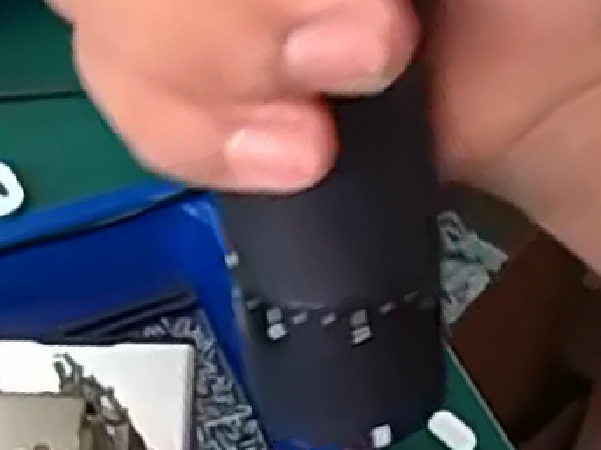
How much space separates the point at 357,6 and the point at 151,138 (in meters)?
0.036

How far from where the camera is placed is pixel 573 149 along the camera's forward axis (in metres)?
0.210

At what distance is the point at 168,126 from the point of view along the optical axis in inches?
6.42

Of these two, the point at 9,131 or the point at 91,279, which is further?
the point at 9,131

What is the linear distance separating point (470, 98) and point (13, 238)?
9.80 inches

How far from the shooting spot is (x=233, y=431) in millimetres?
389

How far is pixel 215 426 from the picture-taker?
39.0cm

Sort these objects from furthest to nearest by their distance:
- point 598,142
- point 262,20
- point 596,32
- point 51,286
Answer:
point 51,286 → point 598,142 → point 596,32 → point 262,20

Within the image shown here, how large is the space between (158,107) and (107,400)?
15.1 cm

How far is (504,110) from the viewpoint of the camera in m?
0.196

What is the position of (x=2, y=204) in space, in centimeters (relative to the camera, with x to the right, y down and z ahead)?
(-11.2, -0.8, 45.8)

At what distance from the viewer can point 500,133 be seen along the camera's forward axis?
0.201 m

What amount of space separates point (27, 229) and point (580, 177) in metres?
0.238

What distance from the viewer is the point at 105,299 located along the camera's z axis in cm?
41.5

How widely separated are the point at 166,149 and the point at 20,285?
0.259 m

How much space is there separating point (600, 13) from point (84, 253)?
265 millimetres

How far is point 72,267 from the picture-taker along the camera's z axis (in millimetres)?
411

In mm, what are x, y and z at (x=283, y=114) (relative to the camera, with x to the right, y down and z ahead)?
(-2, -15, 160)

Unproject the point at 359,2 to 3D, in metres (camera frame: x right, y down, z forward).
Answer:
(0.007, -0.027, 0.148)

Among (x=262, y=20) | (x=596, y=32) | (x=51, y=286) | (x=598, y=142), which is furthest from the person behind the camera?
(x=51, y=286)

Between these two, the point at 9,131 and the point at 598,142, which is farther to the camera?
the point at 9,131

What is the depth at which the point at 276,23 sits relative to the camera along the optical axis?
149 millimetres

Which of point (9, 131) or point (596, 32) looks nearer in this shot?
point (596, 32)
